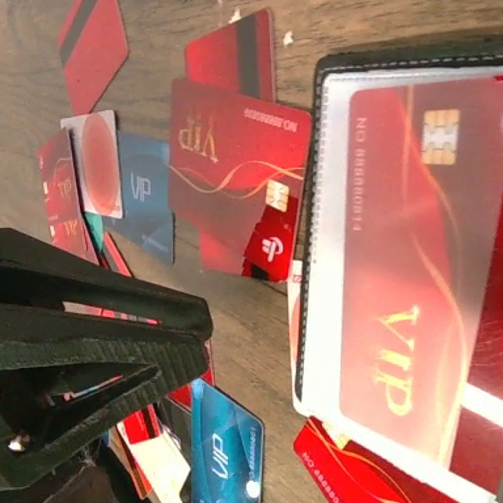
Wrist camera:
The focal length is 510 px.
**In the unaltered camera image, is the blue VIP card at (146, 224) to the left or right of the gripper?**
left

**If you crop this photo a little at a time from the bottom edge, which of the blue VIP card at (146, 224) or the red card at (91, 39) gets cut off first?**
the blue VIP card

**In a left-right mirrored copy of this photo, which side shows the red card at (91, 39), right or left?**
right

